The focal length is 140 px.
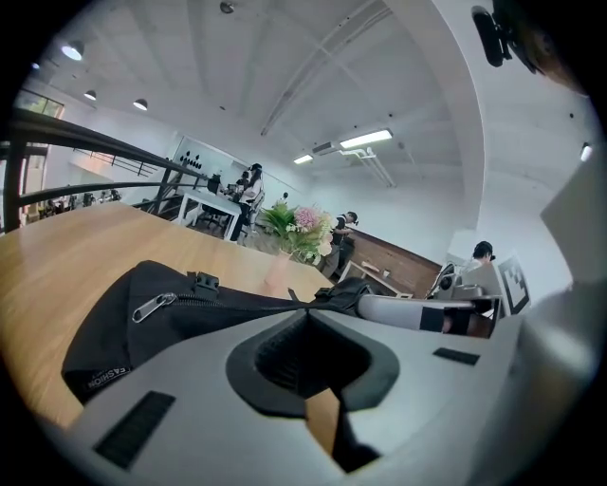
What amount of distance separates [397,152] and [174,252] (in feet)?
12.331

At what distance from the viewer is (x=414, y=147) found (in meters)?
2.051

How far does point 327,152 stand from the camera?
3155 mm

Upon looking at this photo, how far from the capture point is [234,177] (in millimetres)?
4923

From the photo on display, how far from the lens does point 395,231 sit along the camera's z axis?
280.7cm

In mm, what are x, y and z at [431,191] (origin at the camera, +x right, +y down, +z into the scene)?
(2679, -1057, 2325)

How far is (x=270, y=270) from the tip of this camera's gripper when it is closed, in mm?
398

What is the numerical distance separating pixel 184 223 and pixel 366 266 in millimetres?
3518

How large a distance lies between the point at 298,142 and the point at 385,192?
330.5 centimetres

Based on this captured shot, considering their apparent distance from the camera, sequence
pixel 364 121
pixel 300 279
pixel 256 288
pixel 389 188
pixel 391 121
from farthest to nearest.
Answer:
pixel 389 188
pixel 364 121
pixel 391 121
pixel 300 279
pixel 256 288

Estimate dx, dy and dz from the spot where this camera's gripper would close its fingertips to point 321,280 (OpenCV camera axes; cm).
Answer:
(9.4, 16.6, 66.9)

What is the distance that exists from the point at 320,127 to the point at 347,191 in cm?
200.7

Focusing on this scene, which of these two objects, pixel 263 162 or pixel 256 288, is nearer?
pixel 256 288

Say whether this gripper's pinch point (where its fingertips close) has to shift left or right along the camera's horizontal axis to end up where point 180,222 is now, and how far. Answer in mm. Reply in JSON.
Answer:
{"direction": "left", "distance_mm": 1595}

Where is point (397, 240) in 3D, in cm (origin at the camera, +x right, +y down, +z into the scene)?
(201.1, -1.6, 273.4)

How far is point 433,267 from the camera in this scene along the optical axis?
6.723 feet

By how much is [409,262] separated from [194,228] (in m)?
4.263

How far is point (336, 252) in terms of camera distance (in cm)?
282.7

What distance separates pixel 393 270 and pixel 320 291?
3007 millimetres

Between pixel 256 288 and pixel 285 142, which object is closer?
pixel 256 288

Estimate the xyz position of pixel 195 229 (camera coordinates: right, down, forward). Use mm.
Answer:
(-2074, -234, 2365)

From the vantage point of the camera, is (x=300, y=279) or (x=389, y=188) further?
(x=389, y=188)

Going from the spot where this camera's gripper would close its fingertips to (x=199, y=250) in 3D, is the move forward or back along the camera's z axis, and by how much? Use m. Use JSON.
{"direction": "forward", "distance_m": 0.344}

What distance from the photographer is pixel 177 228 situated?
1.630 feet

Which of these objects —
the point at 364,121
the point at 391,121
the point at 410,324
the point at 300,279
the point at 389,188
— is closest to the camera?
the point at 410,324

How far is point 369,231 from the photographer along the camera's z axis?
333.8cm

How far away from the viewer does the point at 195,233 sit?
1.822ft
